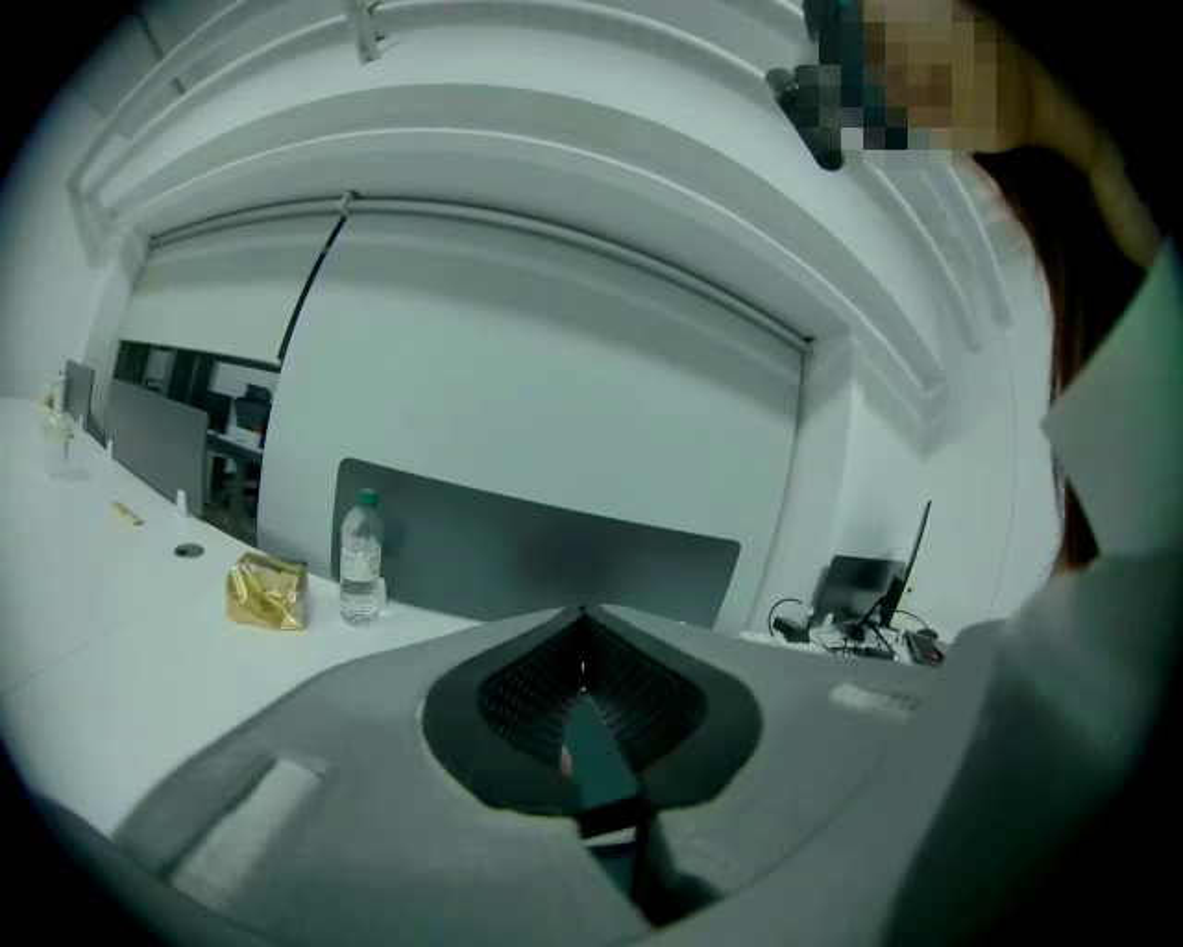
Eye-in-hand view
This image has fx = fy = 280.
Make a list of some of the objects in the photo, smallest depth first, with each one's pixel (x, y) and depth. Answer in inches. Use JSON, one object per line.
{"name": "clear plastic bottle", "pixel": [363, 531], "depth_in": 13.6}
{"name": "gray desk divider", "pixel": [464, 552], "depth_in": 17.8}

